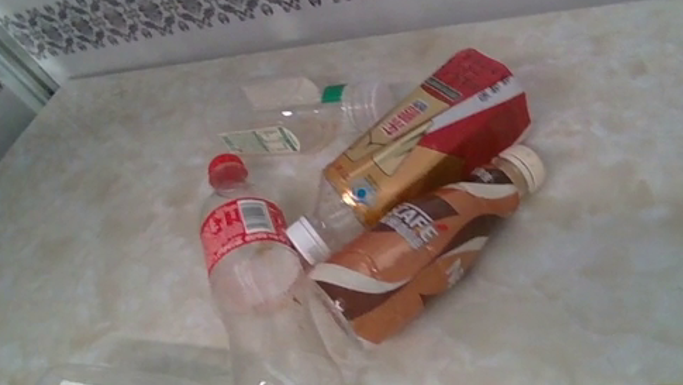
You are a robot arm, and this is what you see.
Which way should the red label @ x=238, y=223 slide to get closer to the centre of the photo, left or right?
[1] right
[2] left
1
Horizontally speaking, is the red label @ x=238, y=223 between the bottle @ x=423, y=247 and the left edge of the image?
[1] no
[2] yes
2
